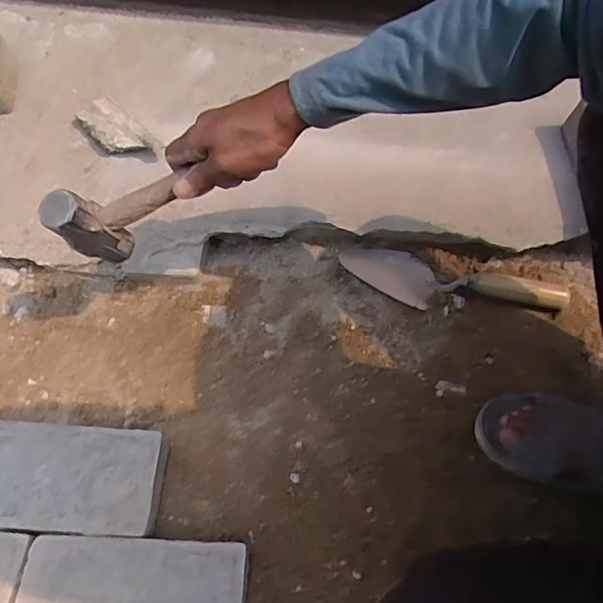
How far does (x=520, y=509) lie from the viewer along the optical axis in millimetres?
571

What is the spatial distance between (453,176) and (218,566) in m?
0.609

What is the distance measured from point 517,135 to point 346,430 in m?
0.534

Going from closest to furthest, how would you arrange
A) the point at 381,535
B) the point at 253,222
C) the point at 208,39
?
the point at 381,535 → the point at 253,222 → the point at 208,39

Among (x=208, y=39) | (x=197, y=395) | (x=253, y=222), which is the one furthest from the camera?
(x=208, y=39)

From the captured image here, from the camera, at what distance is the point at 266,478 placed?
0.592 m

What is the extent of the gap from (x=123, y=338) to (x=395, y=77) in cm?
47.0

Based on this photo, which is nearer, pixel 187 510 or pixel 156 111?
pixel 187 510

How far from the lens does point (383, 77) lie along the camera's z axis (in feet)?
1.256

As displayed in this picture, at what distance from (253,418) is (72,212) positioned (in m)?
0.322

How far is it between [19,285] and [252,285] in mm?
313

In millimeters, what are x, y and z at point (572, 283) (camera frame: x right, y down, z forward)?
(400, -27, 746)

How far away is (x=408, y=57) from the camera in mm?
377

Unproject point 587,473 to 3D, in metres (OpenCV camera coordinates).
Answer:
(0.319, 0.193, 0.564)

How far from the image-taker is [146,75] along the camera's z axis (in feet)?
2.514

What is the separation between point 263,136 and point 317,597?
1.519 feet

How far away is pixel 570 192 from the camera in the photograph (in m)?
0.746

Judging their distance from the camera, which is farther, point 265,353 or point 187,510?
point 265,353

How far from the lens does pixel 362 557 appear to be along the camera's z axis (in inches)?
21.72

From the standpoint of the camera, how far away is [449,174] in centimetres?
76.4

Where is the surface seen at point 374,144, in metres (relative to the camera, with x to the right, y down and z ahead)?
(0.111, -0.237, 0.764)

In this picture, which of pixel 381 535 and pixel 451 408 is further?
pixel 451 408

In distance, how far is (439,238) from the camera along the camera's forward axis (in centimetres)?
72.7
